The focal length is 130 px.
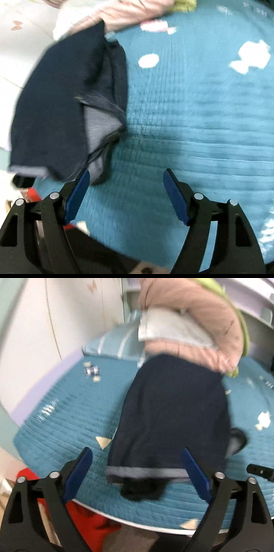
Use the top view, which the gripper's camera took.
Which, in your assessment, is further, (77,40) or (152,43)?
(152,43)

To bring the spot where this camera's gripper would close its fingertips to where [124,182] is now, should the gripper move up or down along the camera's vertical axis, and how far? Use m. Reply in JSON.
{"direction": "down", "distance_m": 0.028}

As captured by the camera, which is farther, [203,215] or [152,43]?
[152,43]

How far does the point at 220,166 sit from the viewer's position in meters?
0.131

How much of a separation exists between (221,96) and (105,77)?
0.187 meters

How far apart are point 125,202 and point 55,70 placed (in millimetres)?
246

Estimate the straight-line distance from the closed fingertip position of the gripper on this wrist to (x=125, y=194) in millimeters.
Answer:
63

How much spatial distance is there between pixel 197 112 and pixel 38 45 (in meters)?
0.859

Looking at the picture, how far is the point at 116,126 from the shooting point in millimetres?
176

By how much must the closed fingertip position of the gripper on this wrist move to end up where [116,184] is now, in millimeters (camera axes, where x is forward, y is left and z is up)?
(54, 19, -34)

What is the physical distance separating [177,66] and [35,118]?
0.261 metres

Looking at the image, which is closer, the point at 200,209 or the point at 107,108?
the point at 200,209

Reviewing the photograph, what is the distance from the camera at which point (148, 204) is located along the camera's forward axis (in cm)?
15.5

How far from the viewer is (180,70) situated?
0.193 m

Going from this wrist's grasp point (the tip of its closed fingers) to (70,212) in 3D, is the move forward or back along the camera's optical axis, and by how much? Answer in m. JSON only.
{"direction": "back", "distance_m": 0.066}

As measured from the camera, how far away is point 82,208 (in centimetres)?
19.3

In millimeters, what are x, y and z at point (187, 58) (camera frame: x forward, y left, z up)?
(195, -95, 142)

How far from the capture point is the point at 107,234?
16.0cm

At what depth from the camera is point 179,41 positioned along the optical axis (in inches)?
8.45

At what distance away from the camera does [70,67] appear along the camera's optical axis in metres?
0.176

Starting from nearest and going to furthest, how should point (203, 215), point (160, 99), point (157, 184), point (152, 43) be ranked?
point (203, 215), point (157, 184), point (160, 99), point (152, 43)

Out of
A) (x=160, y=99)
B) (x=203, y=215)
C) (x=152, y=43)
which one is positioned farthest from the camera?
(x=152, y=43)

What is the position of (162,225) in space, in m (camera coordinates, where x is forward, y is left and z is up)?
(0.138, -0.035, -0.114)

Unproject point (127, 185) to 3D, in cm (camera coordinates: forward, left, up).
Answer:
(17.6, 1.2, -6.8)

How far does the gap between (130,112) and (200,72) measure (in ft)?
0.450

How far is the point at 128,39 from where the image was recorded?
289mm

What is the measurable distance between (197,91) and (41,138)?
0.821 feet
